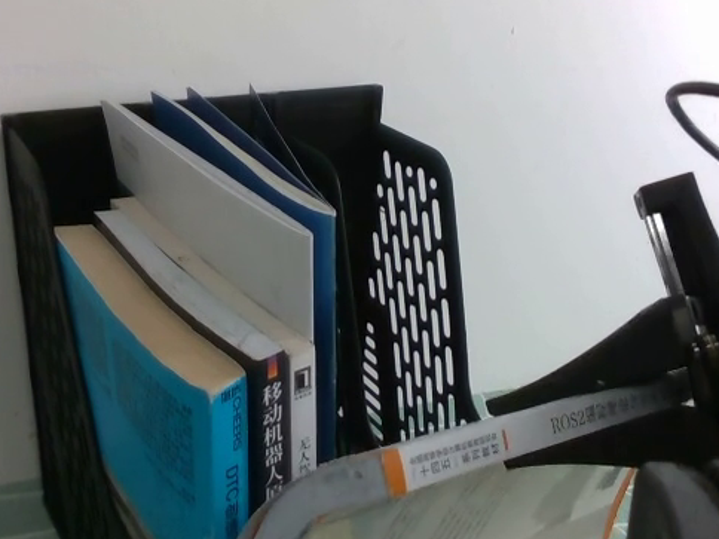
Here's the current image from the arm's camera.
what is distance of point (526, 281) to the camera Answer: 78.0 cm
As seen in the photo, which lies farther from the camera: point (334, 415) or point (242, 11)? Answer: point (242, 11)
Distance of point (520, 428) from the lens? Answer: 30.8 cm
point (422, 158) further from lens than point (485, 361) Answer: no
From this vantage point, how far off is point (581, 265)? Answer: 80.4 cm
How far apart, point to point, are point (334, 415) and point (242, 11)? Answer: 28.1 cm
